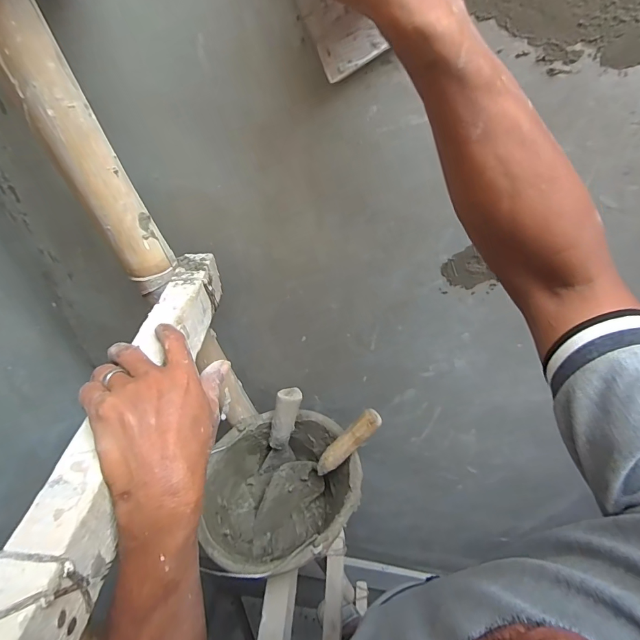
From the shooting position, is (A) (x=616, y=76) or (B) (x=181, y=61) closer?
(A) (x=616, y=76)

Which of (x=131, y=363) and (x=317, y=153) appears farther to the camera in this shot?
(x=317, y=153)

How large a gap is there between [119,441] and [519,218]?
30.5 centimetres

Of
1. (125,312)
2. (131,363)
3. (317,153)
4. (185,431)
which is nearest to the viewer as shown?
(185,431)

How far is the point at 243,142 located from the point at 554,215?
0.289 m

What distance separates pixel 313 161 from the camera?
383mm

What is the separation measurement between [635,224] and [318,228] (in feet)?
1.070

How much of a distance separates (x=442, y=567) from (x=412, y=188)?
49.37 inches

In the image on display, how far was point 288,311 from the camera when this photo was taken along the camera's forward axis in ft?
1.823

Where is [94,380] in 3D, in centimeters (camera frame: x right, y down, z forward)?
(-16.9, 4.5, 28.7)

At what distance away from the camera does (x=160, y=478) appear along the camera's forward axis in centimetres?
24.9

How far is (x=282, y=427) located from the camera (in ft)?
1.984

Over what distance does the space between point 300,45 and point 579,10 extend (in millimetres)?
209

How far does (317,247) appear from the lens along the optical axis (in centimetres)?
46.5

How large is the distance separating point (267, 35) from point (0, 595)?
0.418 meters

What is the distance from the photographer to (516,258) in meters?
0.282

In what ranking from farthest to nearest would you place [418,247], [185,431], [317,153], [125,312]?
1. [125,312]
2. [418,247]
3. [317,153]
4. [185,431]

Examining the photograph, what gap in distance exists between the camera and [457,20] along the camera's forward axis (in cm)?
21.5

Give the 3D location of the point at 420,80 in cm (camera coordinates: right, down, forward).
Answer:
(6.3, -15.1, 23.9)

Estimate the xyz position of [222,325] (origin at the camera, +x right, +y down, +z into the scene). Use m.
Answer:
(-0.149, 0.008, 0.584)

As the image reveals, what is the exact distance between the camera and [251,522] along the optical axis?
2.027 ft

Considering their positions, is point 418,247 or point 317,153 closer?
point 317,153

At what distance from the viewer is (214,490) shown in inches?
23.09
